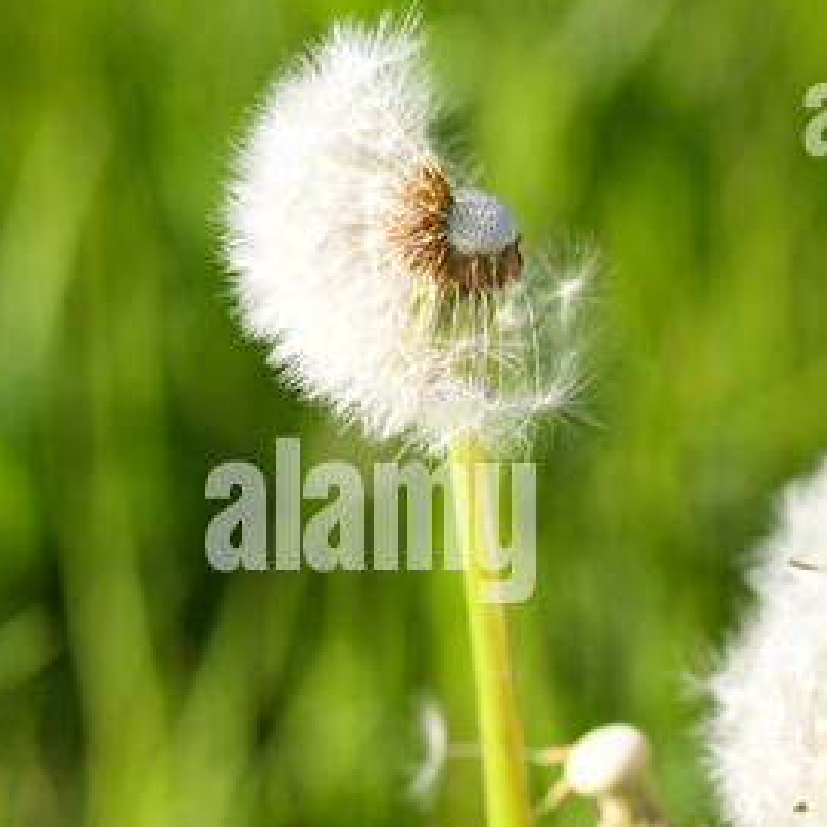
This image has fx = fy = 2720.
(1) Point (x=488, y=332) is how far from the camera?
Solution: 10.0 inches
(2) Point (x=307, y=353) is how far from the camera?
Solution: 10.3 inches
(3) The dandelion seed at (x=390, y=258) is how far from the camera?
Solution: 10.2 inches
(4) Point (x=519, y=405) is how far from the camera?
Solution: 10.3 inches
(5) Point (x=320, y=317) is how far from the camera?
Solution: 10.3 inches
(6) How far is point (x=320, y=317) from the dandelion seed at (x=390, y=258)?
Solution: 0.4 inches
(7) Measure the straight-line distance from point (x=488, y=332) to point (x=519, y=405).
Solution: 0.4 inches
